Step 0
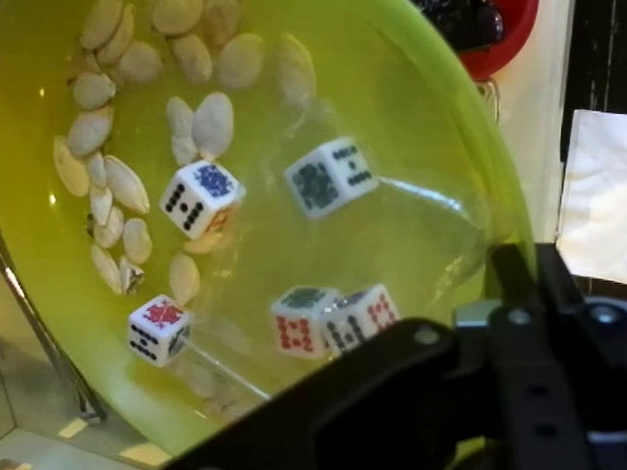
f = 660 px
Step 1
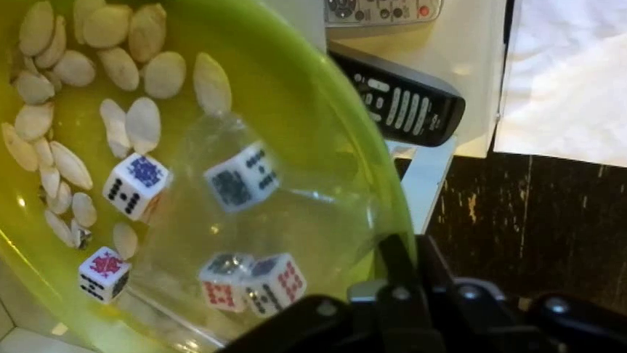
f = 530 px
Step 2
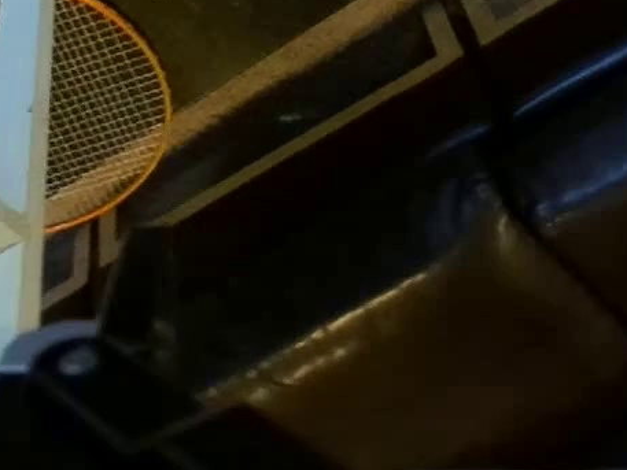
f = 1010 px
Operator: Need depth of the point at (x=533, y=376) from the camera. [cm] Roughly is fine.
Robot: 113
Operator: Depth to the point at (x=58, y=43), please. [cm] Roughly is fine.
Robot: 81
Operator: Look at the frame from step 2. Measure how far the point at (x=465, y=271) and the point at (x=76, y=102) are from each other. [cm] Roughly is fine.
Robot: 42
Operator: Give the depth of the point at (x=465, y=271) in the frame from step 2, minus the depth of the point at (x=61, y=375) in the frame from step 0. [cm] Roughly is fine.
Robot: 65
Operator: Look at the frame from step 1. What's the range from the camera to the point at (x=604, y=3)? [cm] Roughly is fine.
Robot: 47
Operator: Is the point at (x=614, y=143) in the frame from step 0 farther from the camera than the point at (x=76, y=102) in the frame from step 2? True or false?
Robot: False.
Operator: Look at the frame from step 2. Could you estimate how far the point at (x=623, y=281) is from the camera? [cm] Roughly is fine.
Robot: 105
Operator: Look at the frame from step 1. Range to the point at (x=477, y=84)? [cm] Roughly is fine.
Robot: 46
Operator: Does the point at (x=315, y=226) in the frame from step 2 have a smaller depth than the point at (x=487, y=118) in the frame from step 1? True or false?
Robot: False.
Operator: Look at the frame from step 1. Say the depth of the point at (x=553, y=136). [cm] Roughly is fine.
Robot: 54
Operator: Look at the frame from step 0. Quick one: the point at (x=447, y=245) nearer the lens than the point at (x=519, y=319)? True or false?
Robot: False.
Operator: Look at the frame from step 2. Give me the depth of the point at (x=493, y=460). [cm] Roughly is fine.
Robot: 121
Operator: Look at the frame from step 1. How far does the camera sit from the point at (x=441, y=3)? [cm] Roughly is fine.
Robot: 43
